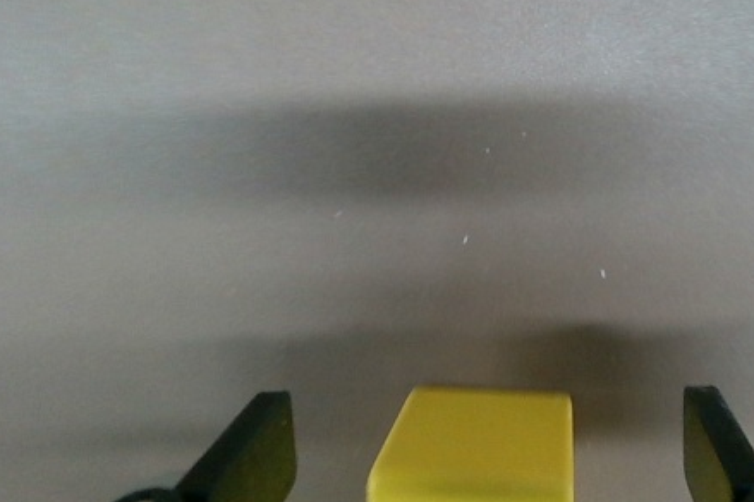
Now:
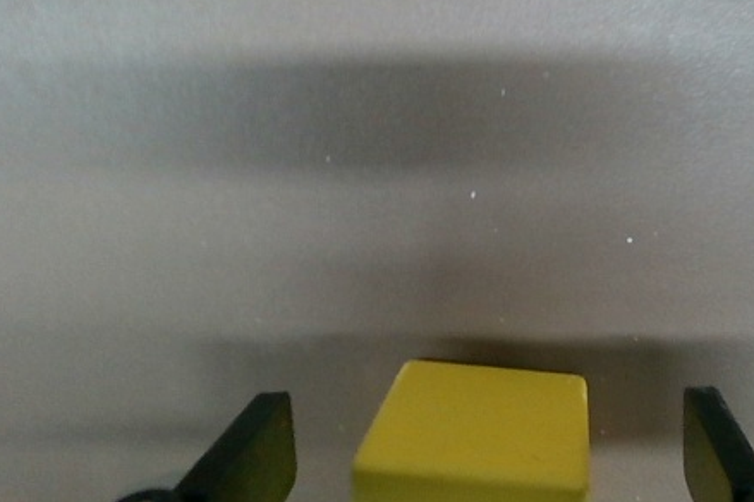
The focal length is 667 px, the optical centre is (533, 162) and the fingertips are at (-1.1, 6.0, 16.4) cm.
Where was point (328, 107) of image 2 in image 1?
[336, 149]
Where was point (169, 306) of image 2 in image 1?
[184, 323]
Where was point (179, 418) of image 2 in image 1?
[191, 423]
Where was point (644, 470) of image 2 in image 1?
[643, 459]
